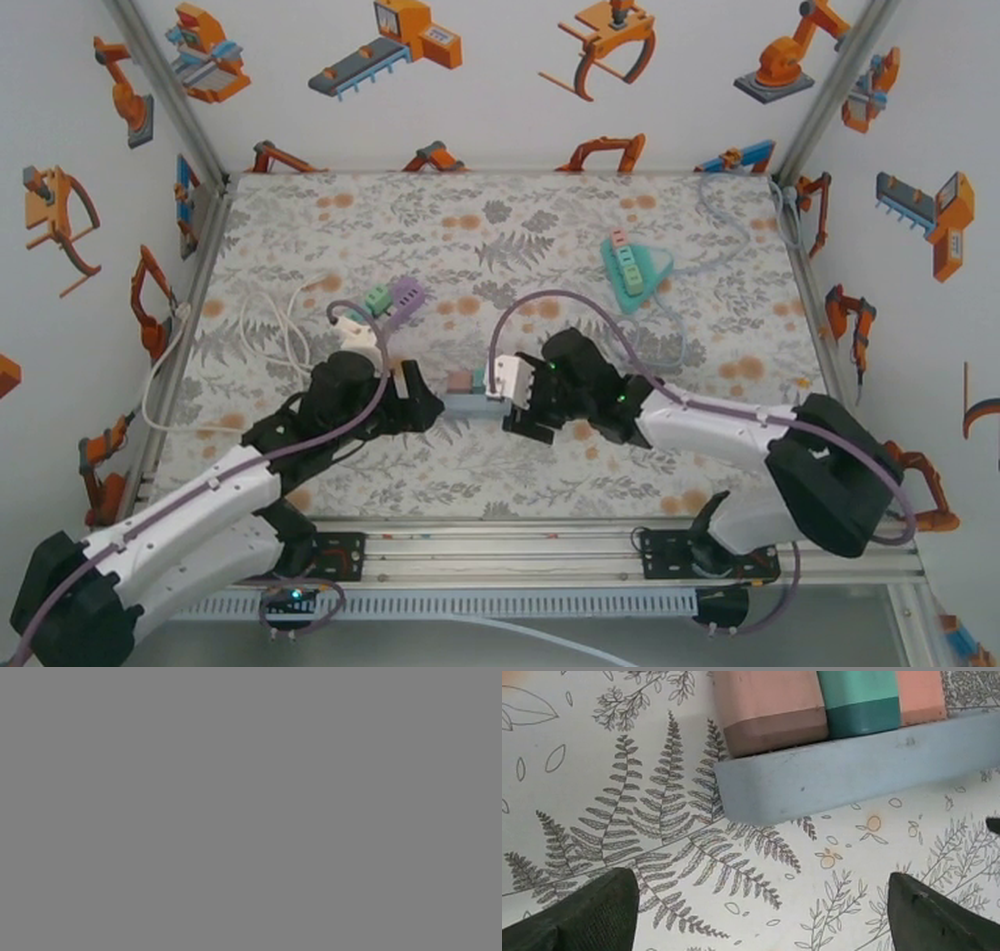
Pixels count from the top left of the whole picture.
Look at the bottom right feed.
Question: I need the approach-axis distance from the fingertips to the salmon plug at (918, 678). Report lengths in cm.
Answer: 12.4

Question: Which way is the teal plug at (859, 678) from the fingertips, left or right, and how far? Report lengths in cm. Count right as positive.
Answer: 4.0

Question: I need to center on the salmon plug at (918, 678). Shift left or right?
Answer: right

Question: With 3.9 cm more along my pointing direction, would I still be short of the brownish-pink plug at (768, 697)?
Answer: yes

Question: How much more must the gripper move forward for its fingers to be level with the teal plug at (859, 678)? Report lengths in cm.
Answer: 9.9

